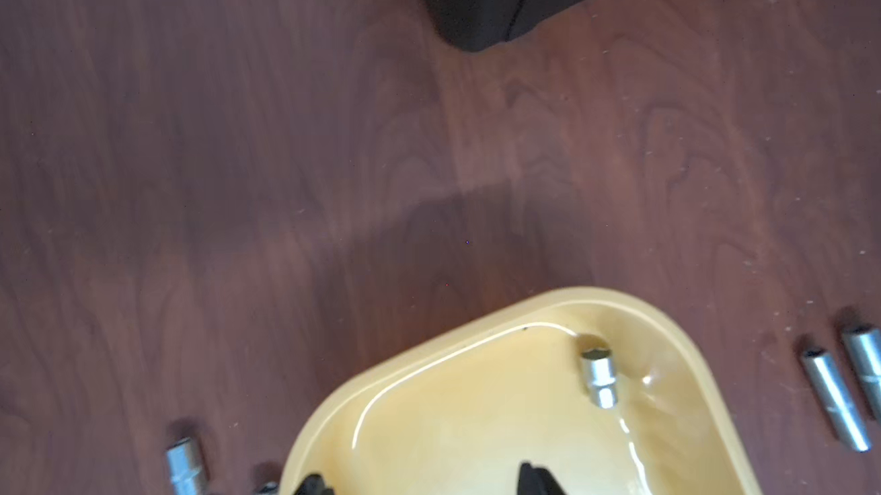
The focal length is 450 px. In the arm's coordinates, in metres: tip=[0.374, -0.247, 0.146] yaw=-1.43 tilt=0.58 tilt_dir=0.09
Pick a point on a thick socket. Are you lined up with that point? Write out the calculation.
Thick socket: at (864, 340)
Where the gripper would land: (425, 359)
Offset right in the image ≈ 0.218 m
Offset up in the image ≈ 0.007 m
Image right, in the arm's axes = (cos(yaw), sin(yaw)) = (cos(-1.43), sin(-1.43)) = (0.140, -0.990)
Image up, in the arm's axes = (-sin(yaw), cos(yaw)) = (0.990, 0.140)
Move = offset right * image right + offset up * image up = 0.218 * (0.140, -0.990) + 0.007 * (0.990, 0.140) = (0.037, -0.215) m
Target = tip + move = (0.374, -0.247) + (0.037, -0.215) = (0.411, -0.462) m
Distance to move = sqrt(0.037^2 + (-0.215)^2) = 0.218 m
Lined up (within 0.02 m)? 0.218 >= 0.02, so no
